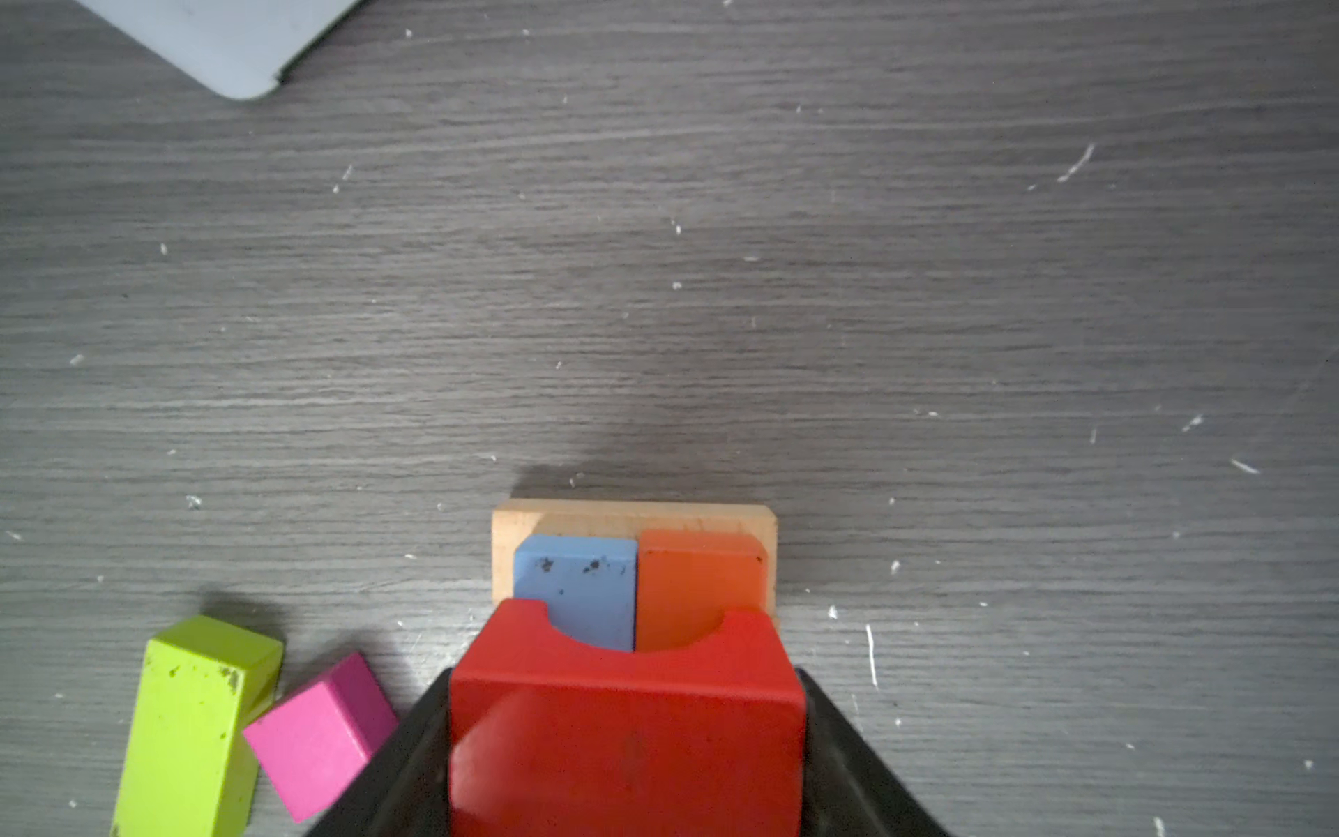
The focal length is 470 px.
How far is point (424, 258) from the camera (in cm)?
13.3
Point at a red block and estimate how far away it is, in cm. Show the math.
Position in the image: (597, 742)
Endpoints: (450, 718), (804, 718)
Size in the image = 804 - 450 = 354 px
Physical size ~ 5.7 cm
Distance from the camera = focal length * physical size / size in the image = 470 * 5.7 / 354 = 7.6 cm
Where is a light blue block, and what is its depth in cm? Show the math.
Position in the image: (579, 573)
Endpoints: (513, 589), (635, 595)
Size in the image = sqrt((635 - 513)**2 + (595 - 589)**2) = 122 px
Physical size ~ 2.8 cm
Distance from the camera = focal length * physical size / size in the image = 470 * 2.8 / 122 = 10.8 cm
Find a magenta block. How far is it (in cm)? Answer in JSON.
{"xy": [318, 736], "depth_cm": 13.0}
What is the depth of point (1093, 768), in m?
0.132
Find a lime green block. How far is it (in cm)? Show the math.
Position in the image: (211, 667)
Endpoints: (132, 721), (247, 743)
Size in the image = sqrt((247 - 132)**2 + (743 - 721)**2) = 117 px
Physical size ~ 3.2 cm
Distance from the camera = focal length * physical size / size in the image = 470 * 3.2 / 117 = 12.9 cm
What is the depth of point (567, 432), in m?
0.134
